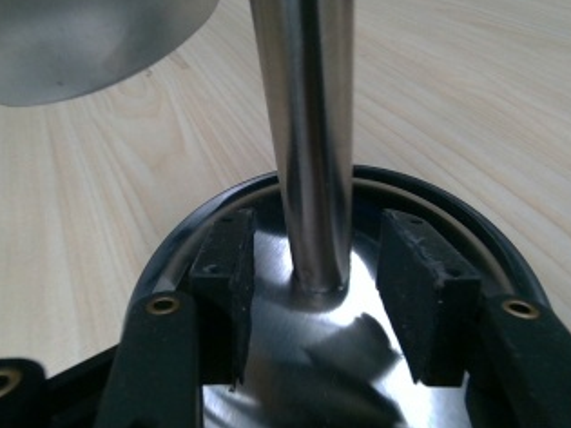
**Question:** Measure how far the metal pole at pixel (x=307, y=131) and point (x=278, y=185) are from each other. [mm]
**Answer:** Around 107 mm.

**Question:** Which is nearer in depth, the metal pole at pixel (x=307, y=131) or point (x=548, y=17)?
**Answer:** The metal pole at pixel (x=307, y=131).

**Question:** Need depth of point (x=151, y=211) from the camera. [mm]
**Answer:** Around 187 mm.

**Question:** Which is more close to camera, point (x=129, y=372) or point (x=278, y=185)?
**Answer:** Point (x=129, y=372).

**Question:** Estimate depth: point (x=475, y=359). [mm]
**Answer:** Around 70 mm.

